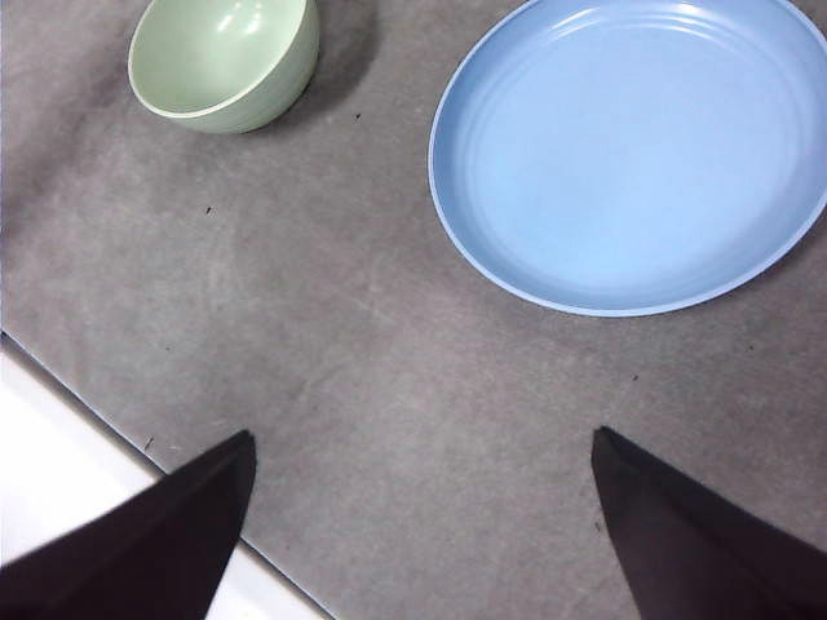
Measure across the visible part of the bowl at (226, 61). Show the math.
Real size ≈ 12.8 cm
Edge pixels: (128, 67), (314, 67)
Size in pixels = 314 - 128 = 186 px
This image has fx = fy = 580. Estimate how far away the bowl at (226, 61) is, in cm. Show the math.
Distance = focal length · real size / size in pixels = 580 · 12.8 / 186 = 39.9 cm
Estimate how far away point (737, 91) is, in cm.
30.1
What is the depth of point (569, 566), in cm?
26.7
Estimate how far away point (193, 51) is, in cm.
44.6
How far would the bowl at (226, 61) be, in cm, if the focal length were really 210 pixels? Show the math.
Distance = focal length · real size / size in pixels = 210 · 12.8 / 186 = 14.5 cm
